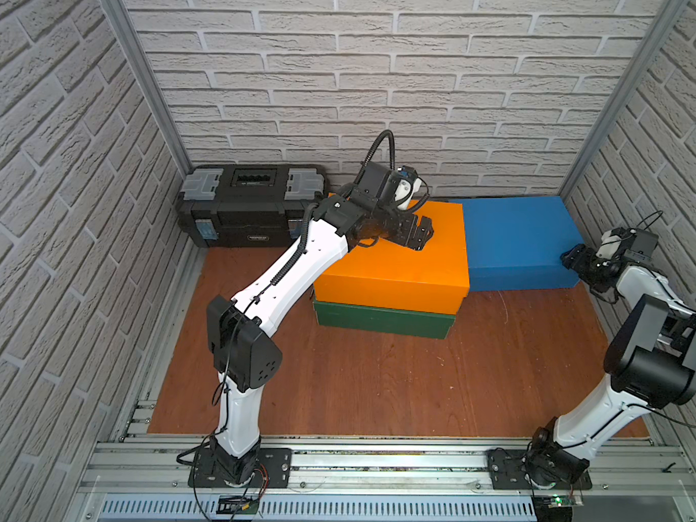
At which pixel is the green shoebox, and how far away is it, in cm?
(334, 314), 89.6 cm
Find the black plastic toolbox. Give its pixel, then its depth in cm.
(217, 205), 99.0 cm
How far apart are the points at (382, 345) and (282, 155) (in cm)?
63.0
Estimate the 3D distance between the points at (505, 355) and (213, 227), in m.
0.840
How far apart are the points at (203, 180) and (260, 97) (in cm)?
28.2
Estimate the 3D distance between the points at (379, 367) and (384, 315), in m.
0.139
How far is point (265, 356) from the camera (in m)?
0.493
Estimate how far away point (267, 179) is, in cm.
105.5
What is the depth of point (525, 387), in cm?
86.8
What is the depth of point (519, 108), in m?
1.004
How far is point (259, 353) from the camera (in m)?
0.476
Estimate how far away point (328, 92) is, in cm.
96.4
